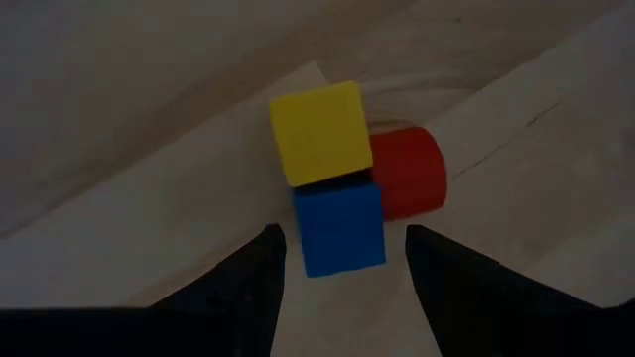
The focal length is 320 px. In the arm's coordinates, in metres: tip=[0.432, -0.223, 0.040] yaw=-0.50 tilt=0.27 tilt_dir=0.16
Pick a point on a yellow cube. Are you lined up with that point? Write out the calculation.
Yellow cube: pixel (319, 133)
Where the gripper would land: (347, 235)
Gap right in the image ≈ -0.010 m
Gap up in the image ≈ 0.035 m
Image right, in the arm's axes = (cos(yaw), sin(yaw)) = (cos(-0.50), sin(-0.50)) = (0.878, -0.479)
Image up, in the arm's axes = (-sin(yaw), cos(yaw)) = (0.479, 0.878)
Move = gap right × image right + gap up × image up = -0.010 × (0.878, -0.479) + 0.035 × (0.479, 0.878) = (0.008, 0.036) m
Target = tip + move = (0.432, -0.223) + (0.008, 0.036) = (0.440, -0.187) m
Length of the move = √(0.008² + 0.036²) = 0.037 m
Lined up (within 0.02 m)? 0.037 ≥ 0.02, so no
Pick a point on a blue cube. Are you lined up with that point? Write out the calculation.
Blue cube: pixel (338, 228)
Where the gripper would land: (347, 235)
Gap right in the image ≈ -0.003 m
Gap up in the image ≈ 0.002 m
Image right, in the arm's axes = (cos(yaw), sin(yaw)) = (cos(-0.50), sin(-0.50)) = (0.878, -0.479)
Image up, in the arm's axes = (-sin(yaw), cos(yaw)) = (0.479, 0.878)
Move = gap right × image right + gap up × image up = -0.003 × (0.878, -0.479) + 0.002 × (0.479, 0.878) = (-0.002, 0.003) m
Target = tip + move = (0.432, -0.223) + (-0.002, 0.003) = (0.430, -0.220) m
Length of the move = √((-0.002)² + 0.003²) = 0.004 m
Lined up (within 0.02 m)? 0.004 < 0.02, so yes
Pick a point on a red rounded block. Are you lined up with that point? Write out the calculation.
Red rounded block: pixel (412, 174)
Where the gripper would land: (347, 235)
Gap right in the image ≈ 0.028 m
Gap up in the image ≈ 0.019 m
Image right, in the arm's axes = (cos(yaw), sin(yaw)) = (cos(-0.50), sin(-0.50)) = (0.878, -0.479)
Image up, in the arm's axes = (-sin(yaw), cos(yaw)) = (0.479, 0.878)
Move = gap right × image right + gap up × image up = 0.028 × (0.878, -0.479) + 0.019 × (0.479, 0.878) = (0.034, 0.003) m
Target = tip + move = (0.432, -0.223) + (0.034, 0.003) = (0.466, -0.220) m
Length of the move = √(0.034² + 0.003²) = 0.034 m
Lined up (within 0.02 m)? 0.034 ≥ 0.02, so no
